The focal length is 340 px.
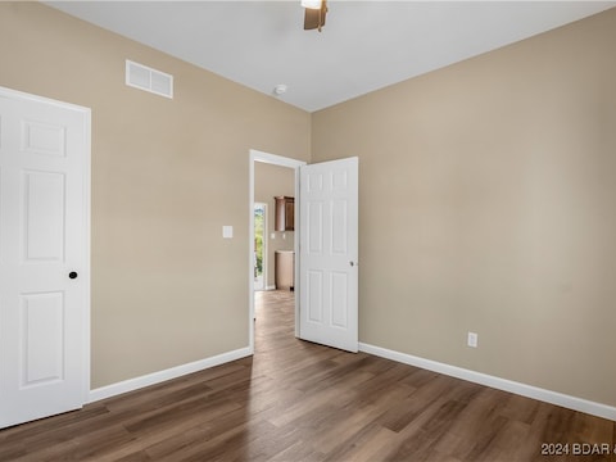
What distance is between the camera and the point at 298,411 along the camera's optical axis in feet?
8.28

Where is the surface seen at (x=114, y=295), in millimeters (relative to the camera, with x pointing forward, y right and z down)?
(2658, -1561, 522)

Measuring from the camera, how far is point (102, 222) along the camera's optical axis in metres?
2.59

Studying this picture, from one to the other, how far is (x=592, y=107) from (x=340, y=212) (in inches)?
88.4

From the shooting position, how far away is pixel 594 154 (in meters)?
2.63

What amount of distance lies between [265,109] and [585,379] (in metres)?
3.74

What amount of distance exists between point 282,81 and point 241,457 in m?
3.31

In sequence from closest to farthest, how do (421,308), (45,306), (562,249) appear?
(45,306) → (562,249) → (421,308)

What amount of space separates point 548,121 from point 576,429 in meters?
2.22

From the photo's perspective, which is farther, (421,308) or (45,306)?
(421,308)

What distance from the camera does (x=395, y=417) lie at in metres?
2.48

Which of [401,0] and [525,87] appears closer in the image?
[401,0]

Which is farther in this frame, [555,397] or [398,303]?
[398,303]

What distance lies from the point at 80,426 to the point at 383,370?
2540mm

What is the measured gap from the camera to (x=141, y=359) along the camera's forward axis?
2819mm

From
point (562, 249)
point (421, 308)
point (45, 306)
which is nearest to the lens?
point (45, 306)

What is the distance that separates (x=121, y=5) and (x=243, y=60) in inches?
42.4

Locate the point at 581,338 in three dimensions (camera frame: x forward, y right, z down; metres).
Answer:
(2.69, 2.02, 0.79)

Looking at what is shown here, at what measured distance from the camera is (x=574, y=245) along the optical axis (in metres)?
2.72

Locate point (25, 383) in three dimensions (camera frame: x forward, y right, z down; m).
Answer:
(2.21, -1.94, 1.04)

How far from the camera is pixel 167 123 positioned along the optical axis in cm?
301

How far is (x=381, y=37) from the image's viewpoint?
2.84 meters

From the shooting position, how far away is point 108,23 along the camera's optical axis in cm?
256
